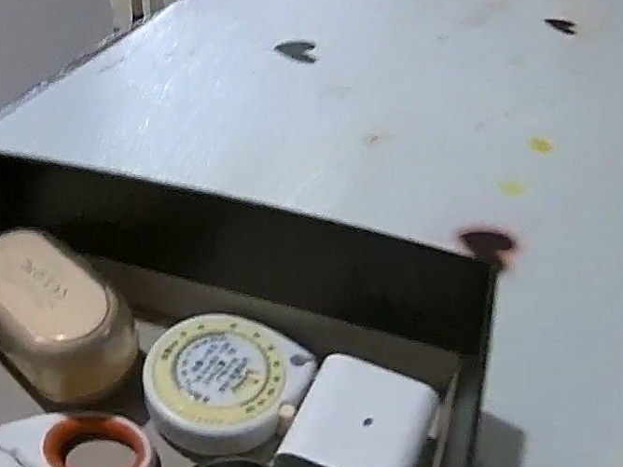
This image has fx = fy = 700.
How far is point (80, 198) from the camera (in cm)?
23.8
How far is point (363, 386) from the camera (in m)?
0.220
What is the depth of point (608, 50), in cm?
44.3
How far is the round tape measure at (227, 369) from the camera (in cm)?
24.9
